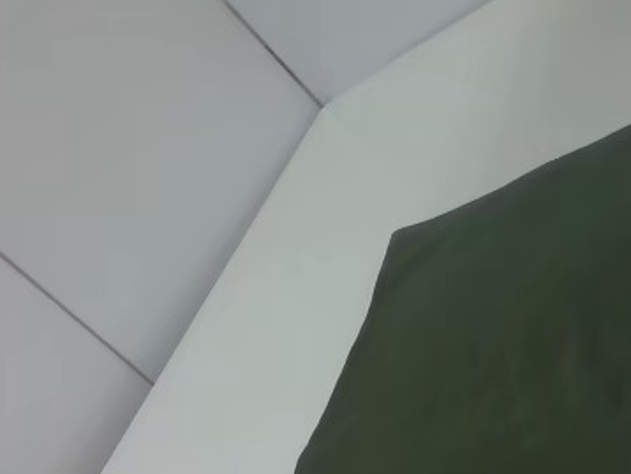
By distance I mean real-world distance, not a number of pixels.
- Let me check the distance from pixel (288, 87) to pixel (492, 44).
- 28.6 centimeters.
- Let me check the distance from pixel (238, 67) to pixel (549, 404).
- 69.3 centimeters.
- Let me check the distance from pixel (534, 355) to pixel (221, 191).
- 58.1 centimeters.
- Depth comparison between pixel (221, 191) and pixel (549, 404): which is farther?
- Pixel (221, 191).
